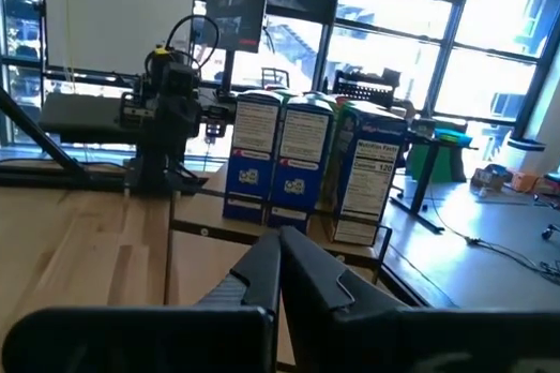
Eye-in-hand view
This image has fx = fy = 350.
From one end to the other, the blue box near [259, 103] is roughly twelve centimetres.
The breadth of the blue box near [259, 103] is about four centimetres.
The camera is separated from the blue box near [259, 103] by thirty-one centimetres.
